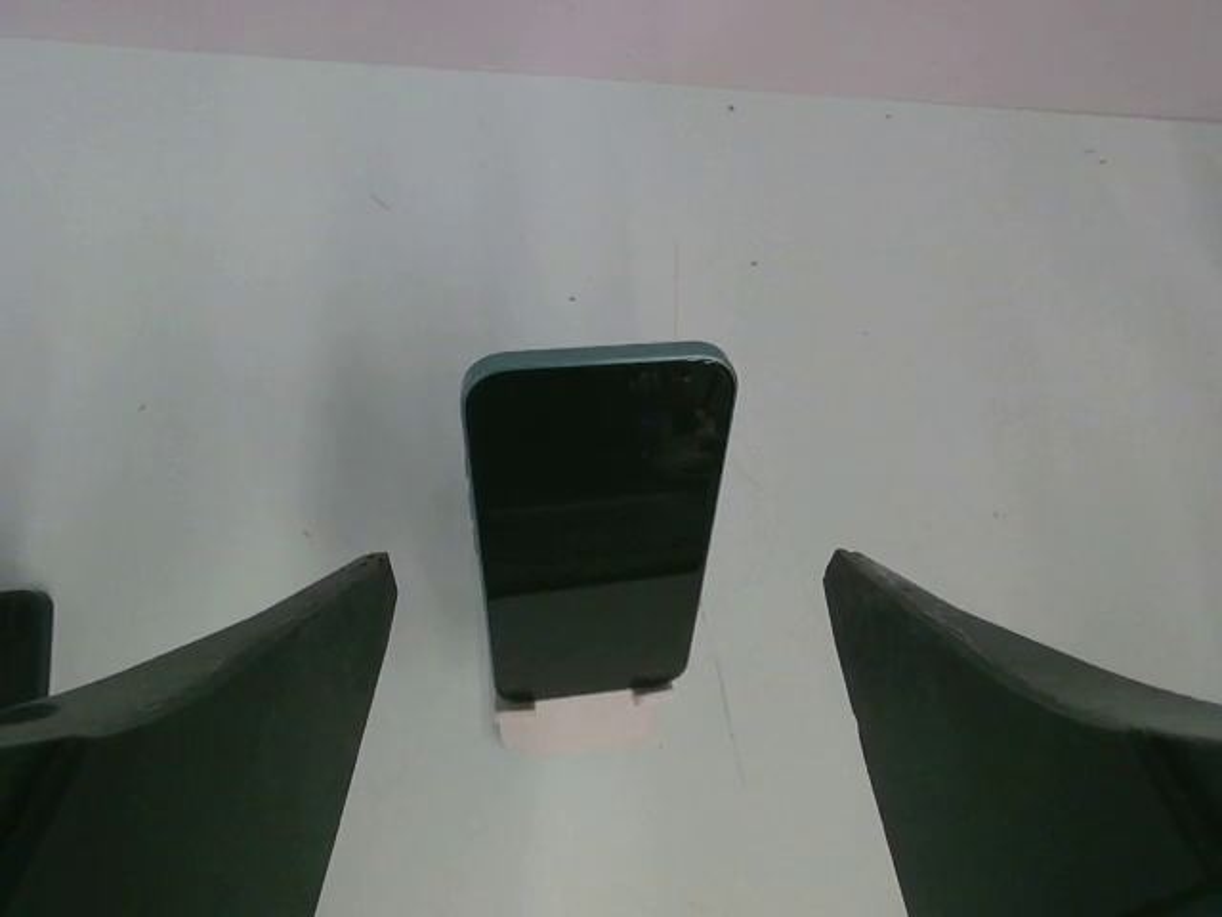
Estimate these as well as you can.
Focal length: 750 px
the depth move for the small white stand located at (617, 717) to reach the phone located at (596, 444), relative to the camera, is closer
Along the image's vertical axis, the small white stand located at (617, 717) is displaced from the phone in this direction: down.
